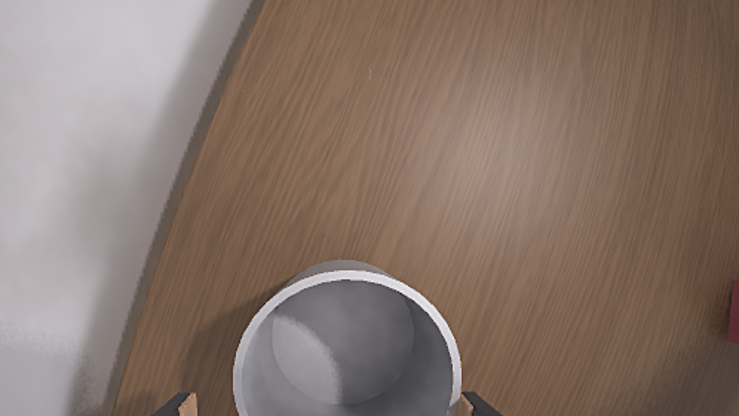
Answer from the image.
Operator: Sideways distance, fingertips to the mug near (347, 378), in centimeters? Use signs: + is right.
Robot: +1.2
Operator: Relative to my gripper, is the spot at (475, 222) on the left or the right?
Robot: right
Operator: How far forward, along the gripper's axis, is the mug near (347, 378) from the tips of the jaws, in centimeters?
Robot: 7.7
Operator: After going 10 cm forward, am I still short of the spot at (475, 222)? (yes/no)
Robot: no
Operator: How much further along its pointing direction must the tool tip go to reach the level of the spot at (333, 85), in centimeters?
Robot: 8.3
